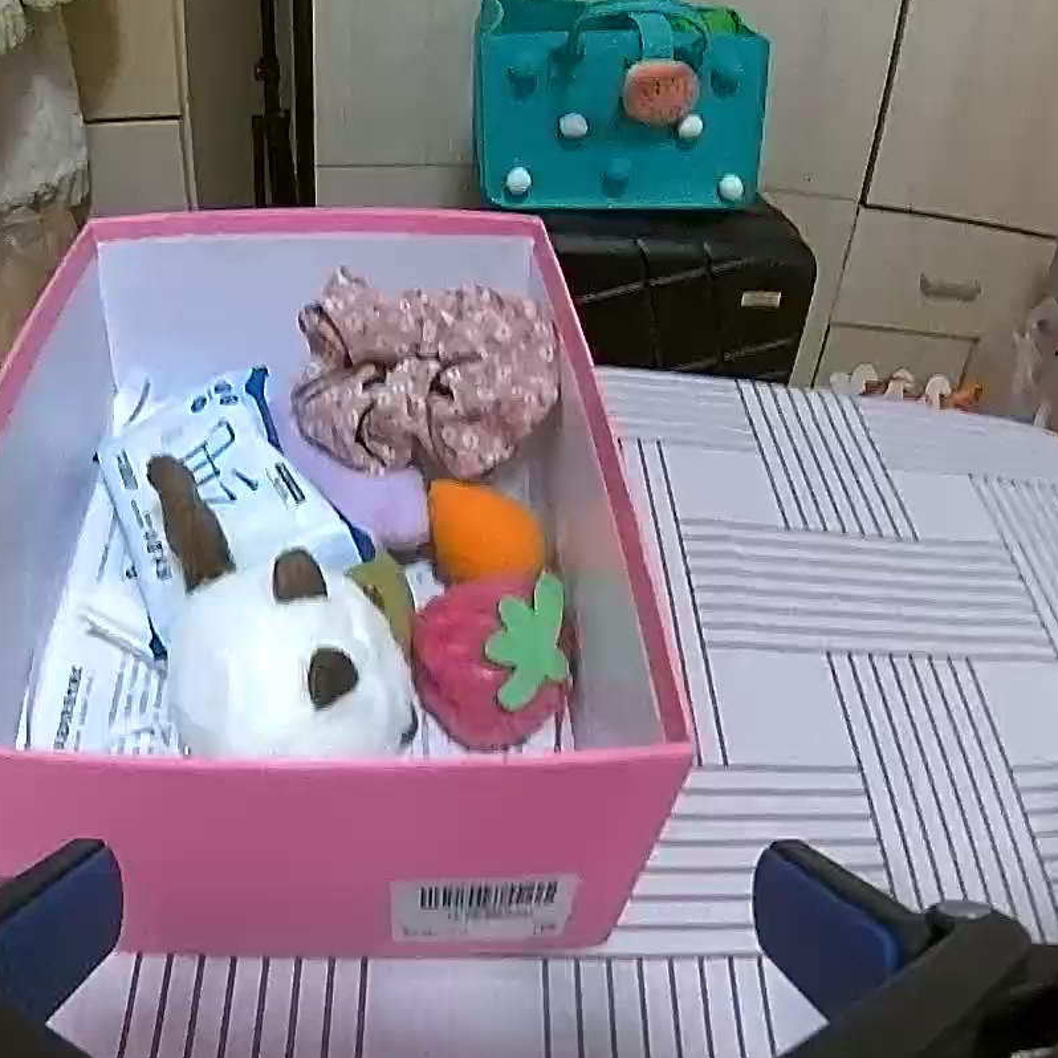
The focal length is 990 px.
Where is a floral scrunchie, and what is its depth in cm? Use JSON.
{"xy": [430, 365], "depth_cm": 37.0}
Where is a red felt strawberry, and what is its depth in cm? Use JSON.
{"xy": [491, 655], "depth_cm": 32.7}
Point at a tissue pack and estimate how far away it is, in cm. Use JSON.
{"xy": [219, 491], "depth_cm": 37.1}
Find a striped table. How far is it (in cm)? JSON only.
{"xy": [879, 623], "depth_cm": 40.2}
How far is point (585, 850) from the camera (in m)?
0.24
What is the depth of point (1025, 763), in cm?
35.2
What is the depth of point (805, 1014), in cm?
28.1
